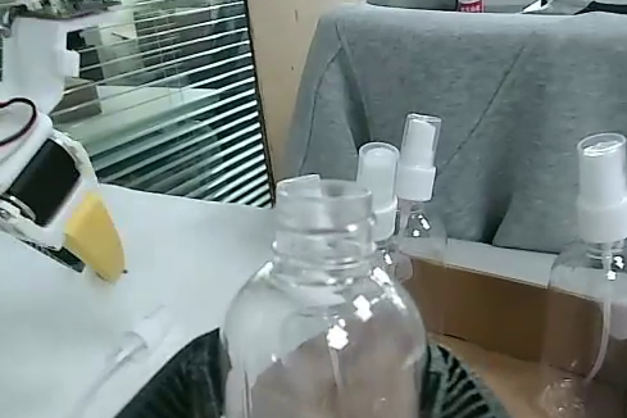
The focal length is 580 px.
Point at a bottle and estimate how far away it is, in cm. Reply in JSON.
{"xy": [321, 405], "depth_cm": 12.2}
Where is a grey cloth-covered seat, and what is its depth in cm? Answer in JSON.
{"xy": [523, 98], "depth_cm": 38.7}
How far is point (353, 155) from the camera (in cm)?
49.8
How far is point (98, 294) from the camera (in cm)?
51.6
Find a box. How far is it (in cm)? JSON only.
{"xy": [504, 318], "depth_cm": 32.9}
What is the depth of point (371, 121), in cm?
47.2
